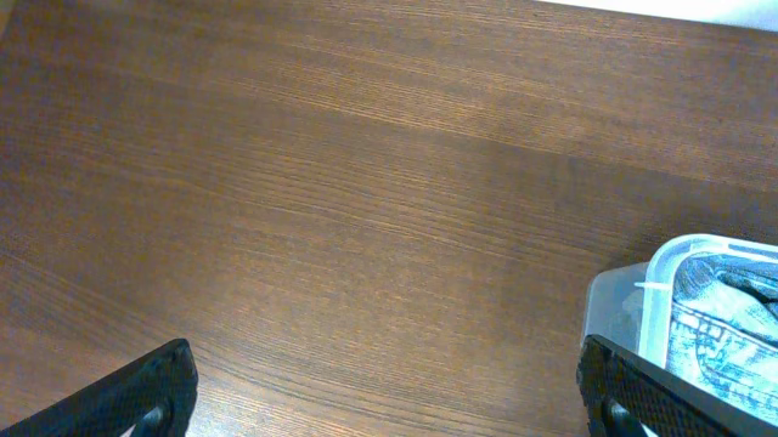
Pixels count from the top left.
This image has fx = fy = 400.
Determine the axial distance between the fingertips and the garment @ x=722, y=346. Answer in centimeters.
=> 9.4
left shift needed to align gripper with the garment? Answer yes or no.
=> no
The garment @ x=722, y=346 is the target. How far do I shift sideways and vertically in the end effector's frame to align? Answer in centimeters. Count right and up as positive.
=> 18.6, -8.7
